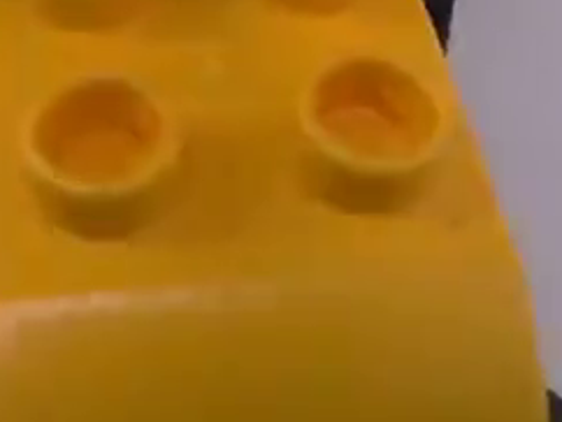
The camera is 4 inches above the table.
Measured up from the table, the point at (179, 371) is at 2 inches.
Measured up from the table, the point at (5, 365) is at 2 inches.
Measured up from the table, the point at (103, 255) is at 2 inches.
